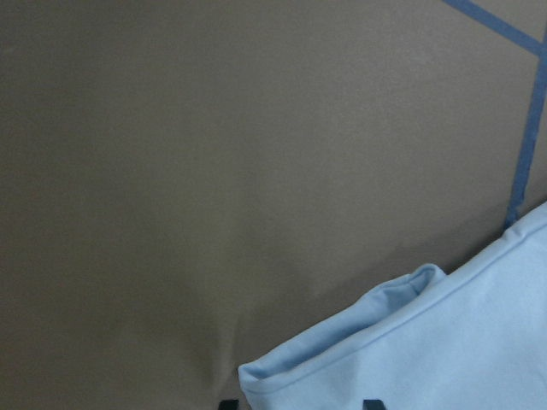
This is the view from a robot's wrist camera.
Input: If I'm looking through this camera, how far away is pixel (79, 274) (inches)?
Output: That's 7.1 inches.
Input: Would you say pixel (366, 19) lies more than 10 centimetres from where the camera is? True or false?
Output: True
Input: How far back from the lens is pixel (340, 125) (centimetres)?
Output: 21.8 centimetres or so.
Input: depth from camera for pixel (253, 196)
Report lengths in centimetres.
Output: 20.4 centimetres, roughly.
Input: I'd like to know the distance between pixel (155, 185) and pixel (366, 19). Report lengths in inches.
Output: About 5.9 inches apart.
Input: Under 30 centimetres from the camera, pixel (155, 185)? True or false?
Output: True
